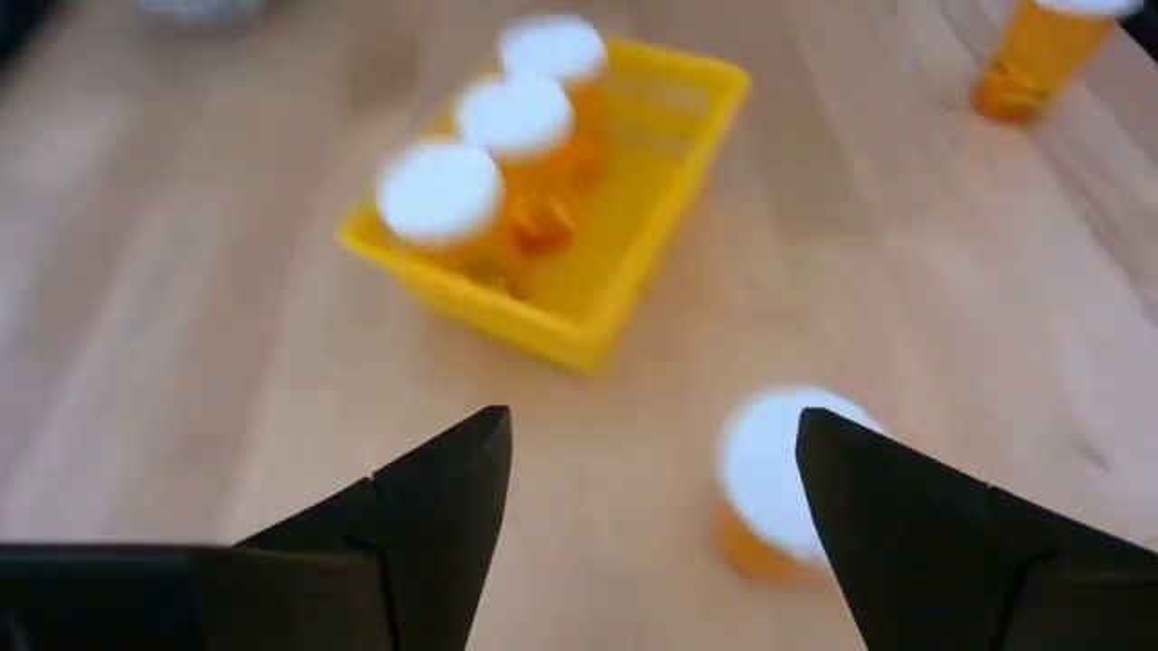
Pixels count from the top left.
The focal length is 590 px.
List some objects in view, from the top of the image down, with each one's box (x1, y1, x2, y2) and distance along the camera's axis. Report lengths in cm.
orange pill bottle: [972, 0, 1142, 123], 26.9 cm
yellow plastic basket: [338, 40, 749, 371], 27.2 cm
orange pill bottle: [454, 74, 595, 255], 21.6 cm
orange pill bottle: [376, 141, 527, 297], 19.6 cm

